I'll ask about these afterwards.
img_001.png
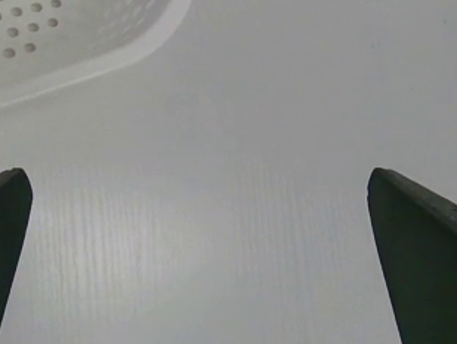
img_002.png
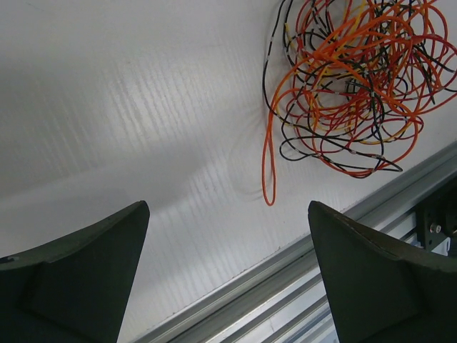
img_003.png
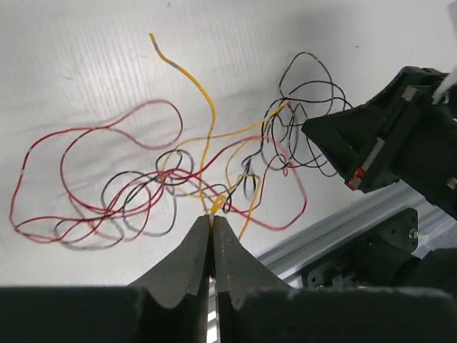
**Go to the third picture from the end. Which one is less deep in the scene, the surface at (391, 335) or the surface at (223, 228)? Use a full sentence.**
For the surface at (391, 335) versus the surface at (223, 228), closer to the camera is the surface at (223, 228).

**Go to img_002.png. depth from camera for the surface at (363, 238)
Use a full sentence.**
Seen from the camera, the surface at (363, 238) lies at a depth of 9.0 centimeters.

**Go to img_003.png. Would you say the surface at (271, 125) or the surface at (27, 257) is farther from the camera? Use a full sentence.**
Depth comparison of the surface at (271, 125) and the surface at (27, 257): the farther is the surface at (271, 125).

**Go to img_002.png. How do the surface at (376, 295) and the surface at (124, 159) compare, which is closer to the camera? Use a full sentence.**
In the comparison between the surface at (376, 295) and the surface at (124, 159), the closer to the camera is the surface at (376, 295).

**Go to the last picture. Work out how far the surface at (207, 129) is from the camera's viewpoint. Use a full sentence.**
The camera sees the surface at (207, 129) at a depth of 32.3 centimeters.

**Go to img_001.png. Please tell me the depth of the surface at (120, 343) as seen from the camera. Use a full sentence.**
Seen from the camera, the surface at (120, 343) lies at a depth of 32.2 centimeters.

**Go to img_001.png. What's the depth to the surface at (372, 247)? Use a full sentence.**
Looking through the camera, the surface at (372, 247) is about 42.2 centimeters away.

